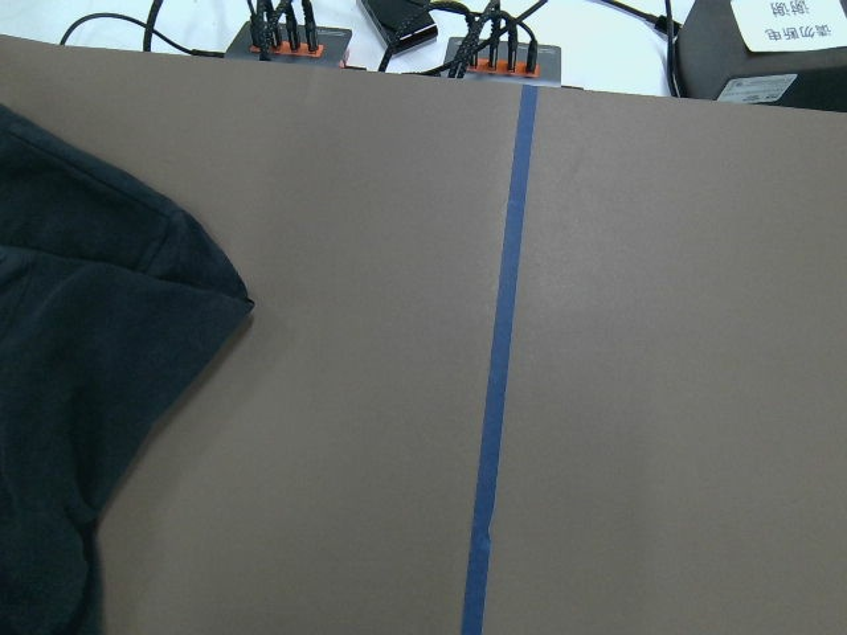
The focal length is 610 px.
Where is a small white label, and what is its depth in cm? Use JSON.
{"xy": [765, 89], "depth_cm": 44.8}
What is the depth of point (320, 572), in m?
0.301
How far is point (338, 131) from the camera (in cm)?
38.2
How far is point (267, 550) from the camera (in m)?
0.305
